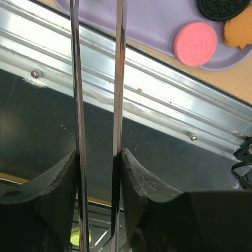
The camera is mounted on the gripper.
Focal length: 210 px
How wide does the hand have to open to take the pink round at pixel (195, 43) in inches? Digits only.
1.8
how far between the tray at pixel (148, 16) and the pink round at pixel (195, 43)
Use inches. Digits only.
2.2
